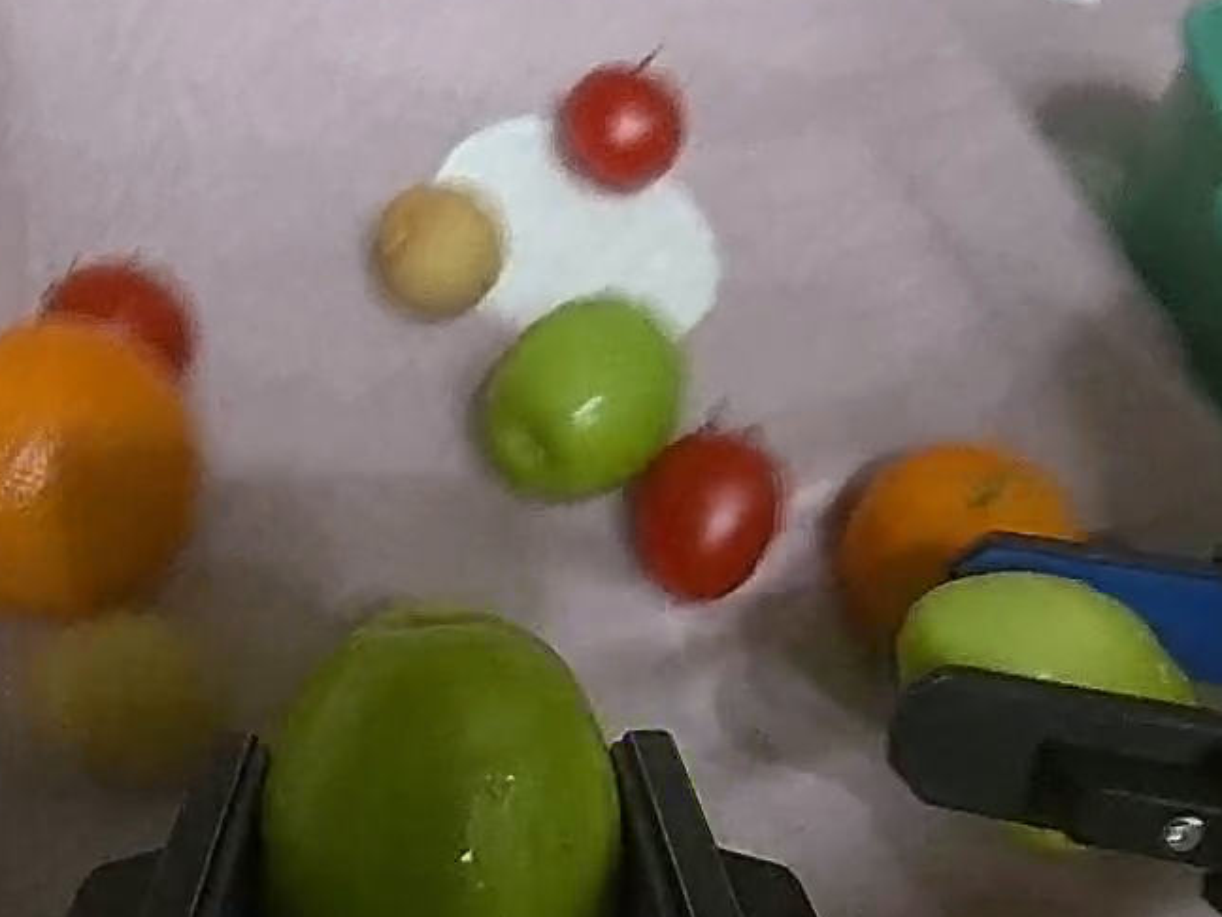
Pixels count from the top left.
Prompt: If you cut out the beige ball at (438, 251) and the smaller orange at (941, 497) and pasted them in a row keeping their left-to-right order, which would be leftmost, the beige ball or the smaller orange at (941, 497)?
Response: the beige ball

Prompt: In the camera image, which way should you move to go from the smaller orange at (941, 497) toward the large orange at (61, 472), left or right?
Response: left

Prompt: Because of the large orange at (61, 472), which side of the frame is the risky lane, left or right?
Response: left

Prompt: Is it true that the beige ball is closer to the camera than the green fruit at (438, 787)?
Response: no

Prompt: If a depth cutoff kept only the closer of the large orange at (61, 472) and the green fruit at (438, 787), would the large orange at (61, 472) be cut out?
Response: yes

